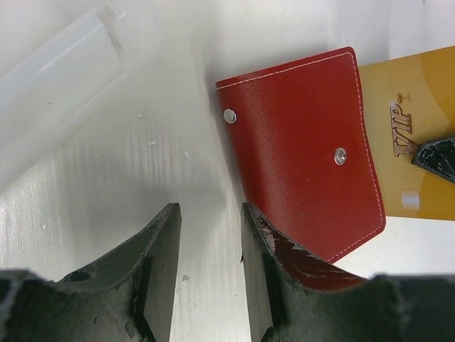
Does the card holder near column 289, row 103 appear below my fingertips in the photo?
no
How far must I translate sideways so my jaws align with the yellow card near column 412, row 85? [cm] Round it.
10 right
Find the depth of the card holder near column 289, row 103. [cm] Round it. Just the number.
16
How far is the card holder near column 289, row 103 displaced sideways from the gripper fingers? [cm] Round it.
4 right
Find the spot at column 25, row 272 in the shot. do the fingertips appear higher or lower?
higher
